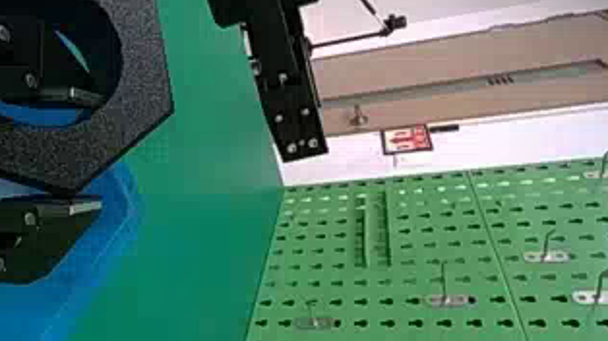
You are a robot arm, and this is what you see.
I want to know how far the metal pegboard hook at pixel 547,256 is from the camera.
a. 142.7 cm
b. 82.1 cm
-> b
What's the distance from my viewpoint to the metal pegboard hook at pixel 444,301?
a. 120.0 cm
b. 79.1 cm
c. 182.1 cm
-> b
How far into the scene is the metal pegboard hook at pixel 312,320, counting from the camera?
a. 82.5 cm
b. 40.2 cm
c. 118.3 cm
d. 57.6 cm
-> a
